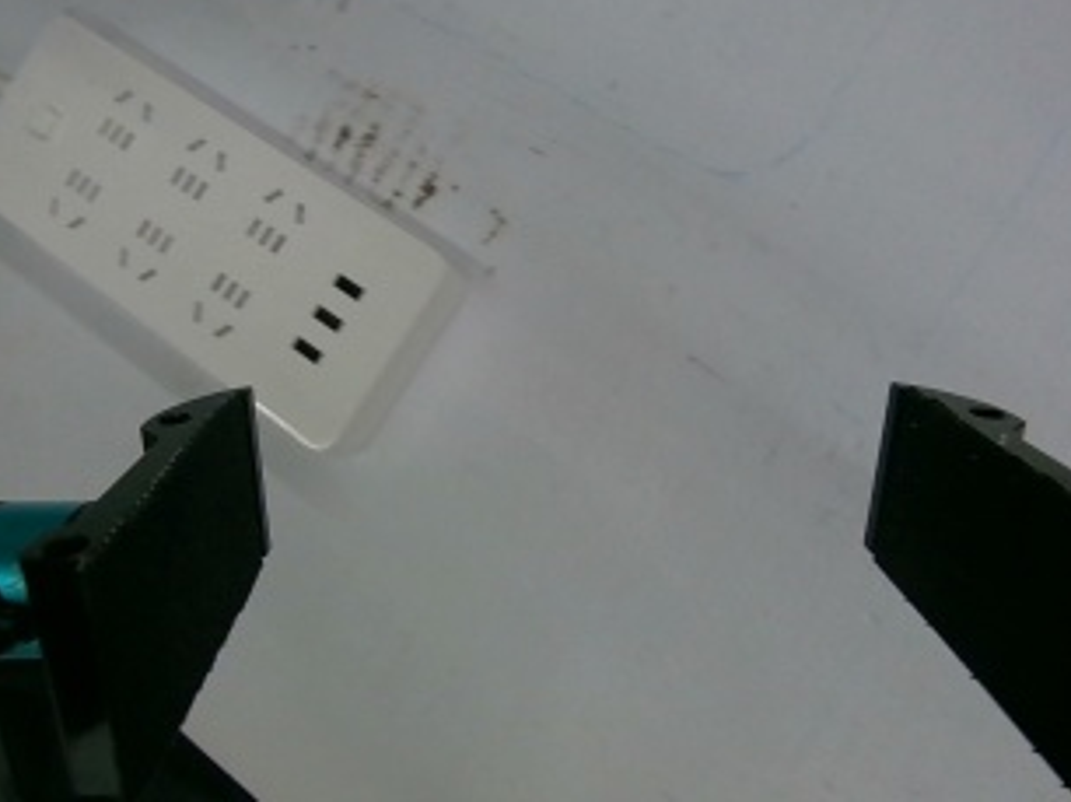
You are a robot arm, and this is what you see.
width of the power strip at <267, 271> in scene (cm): 8.9
